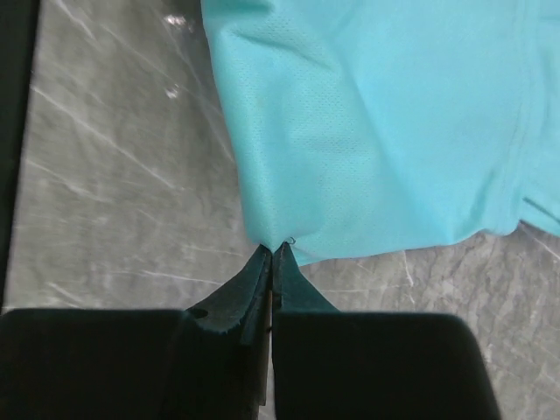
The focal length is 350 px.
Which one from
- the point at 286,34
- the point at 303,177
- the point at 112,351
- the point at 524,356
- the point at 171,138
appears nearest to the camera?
the point at 112,351

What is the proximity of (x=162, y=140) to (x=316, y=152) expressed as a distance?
0.102 m

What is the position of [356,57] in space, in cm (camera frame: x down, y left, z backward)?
(-7.7, -3.6, -17.5)

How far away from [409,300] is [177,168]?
7.44 inches

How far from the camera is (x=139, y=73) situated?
0.636 ft

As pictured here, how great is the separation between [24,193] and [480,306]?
1.063 feet

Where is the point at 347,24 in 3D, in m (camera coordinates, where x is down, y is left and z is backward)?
(-0.092, -0.031, -0.172)

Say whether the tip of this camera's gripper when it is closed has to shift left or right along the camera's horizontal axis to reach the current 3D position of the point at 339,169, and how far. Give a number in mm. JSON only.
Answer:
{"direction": "right", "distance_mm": 31}

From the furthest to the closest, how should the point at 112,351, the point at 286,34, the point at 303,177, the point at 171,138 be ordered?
the point at 171,138, the point at 303,177, the point at 286,34, the point at 112,351

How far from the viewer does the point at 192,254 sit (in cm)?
22.5

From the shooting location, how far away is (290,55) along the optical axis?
137 millimetres

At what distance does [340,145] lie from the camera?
160mm

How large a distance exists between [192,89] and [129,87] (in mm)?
35

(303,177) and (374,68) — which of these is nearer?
(303,177)

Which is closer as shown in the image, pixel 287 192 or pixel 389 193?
pixel 287 192

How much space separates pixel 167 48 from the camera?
19.2 cm

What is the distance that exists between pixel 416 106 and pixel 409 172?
37 millimetres

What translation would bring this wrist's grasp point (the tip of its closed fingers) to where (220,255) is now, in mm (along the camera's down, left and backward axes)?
(12, 38, -78)

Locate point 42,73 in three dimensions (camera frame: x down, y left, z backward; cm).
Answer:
(-7.4, 13.5, -18.8)

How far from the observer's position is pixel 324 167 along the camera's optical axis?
0.159 metres

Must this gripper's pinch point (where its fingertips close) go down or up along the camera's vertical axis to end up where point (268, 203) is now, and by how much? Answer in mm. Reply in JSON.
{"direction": "up", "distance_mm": 20}

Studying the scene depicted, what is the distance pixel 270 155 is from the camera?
14.1 cm

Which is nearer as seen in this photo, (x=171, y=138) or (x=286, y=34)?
(x=286, y=34)

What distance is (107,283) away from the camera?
0.223 m

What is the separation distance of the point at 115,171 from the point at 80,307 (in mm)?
95

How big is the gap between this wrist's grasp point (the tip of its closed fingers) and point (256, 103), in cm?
6.1

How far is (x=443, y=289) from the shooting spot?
25.6 centimetres
